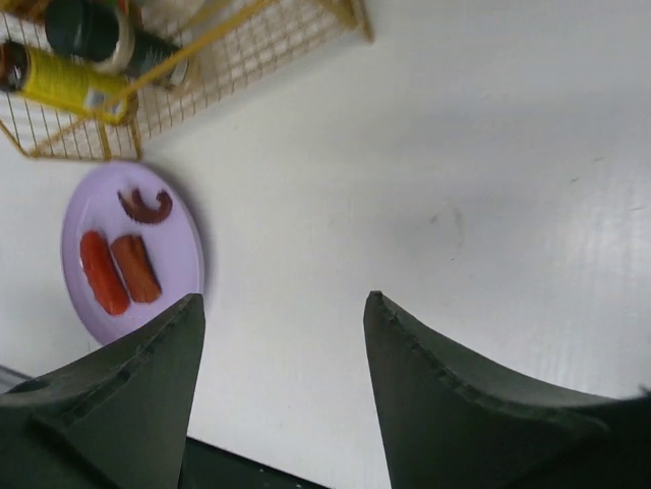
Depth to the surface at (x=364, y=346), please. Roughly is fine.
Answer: 35 centimetres
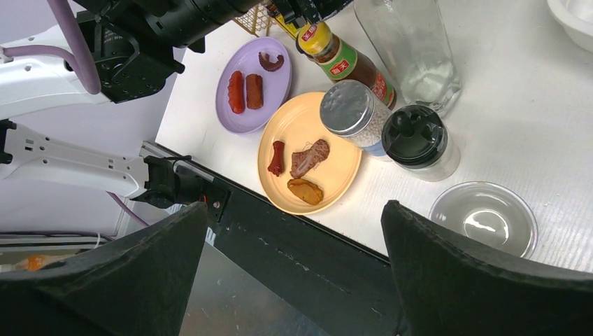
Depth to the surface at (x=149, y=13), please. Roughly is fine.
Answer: 25 centimetres
